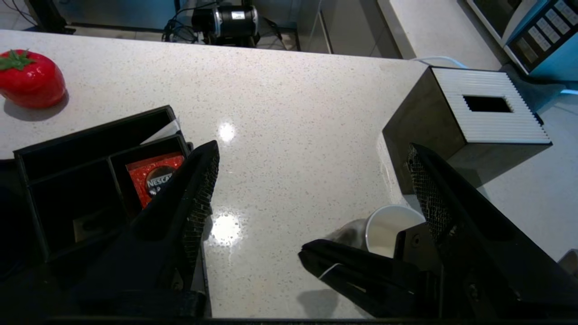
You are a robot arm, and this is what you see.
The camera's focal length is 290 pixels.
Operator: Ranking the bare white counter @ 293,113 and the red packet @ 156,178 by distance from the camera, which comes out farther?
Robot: That's the bare white counter.
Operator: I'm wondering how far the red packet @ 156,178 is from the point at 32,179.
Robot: Around 0.127 m.
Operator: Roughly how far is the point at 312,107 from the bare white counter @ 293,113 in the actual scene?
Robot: They're about 0.041 m apart.
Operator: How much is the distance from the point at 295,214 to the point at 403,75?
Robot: ~0.393 m
